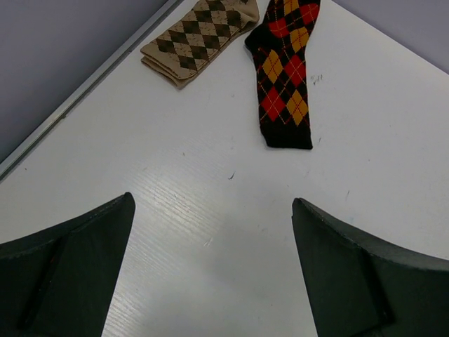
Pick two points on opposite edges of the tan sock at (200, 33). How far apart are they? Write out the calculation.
Real size ≈ 8.0 cm
Endpoints: (185, 15), (218, 54)
Apparent size = √((218 − 185)² + (54 − 15)²) = 51 px
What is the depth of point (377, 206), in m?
0.385
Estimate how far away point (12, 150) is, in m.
0.343
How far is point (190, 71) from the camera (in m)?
0.387
